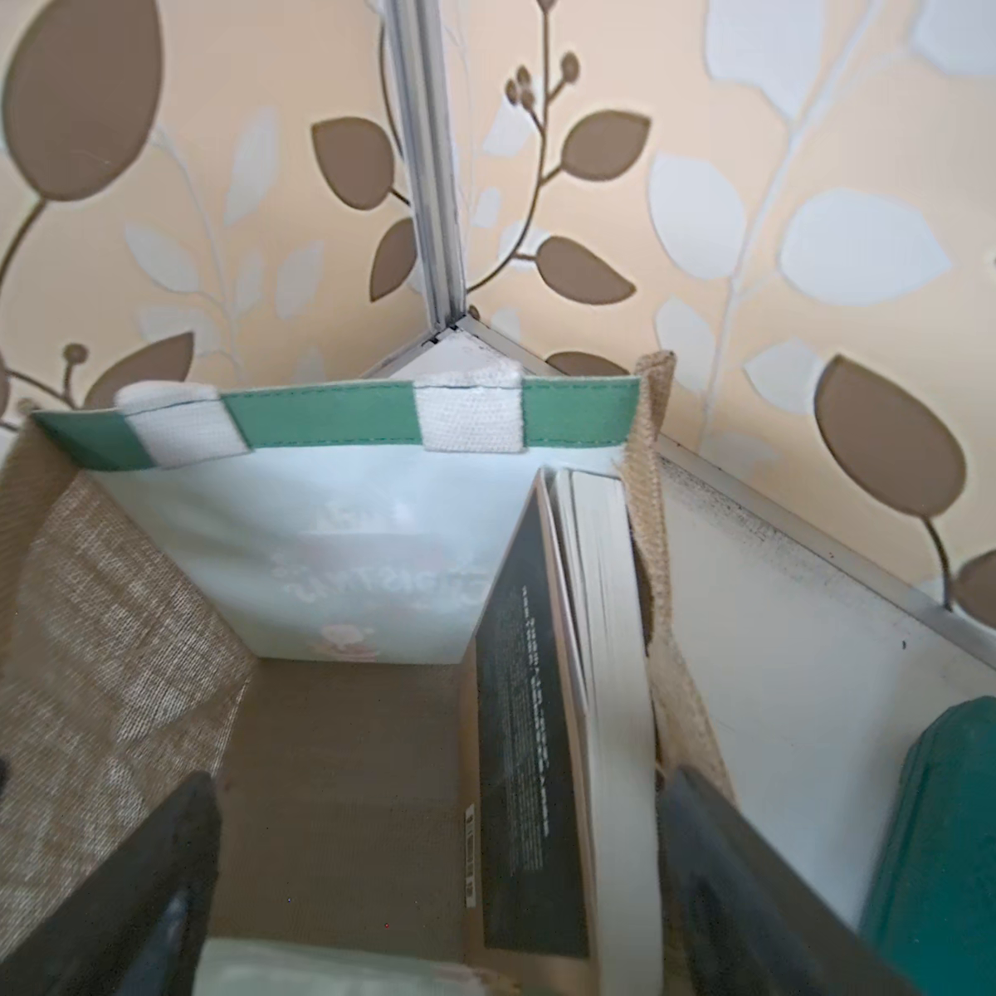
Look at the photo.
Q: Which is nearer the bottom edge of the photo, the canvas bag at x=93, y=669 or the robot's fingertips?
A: the robot's fingertips
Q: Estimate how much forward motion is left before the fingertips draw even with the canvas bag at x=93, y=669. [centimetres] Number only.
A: 12.7
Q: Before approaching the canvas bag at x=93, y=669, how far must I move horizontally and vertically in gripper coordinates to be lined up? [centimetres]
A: 15.3 left, then 9.2 down
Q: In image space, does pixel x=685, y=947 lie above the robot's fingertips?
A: no
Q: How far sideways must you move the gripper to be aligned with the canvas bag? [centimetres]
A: 15.3 left
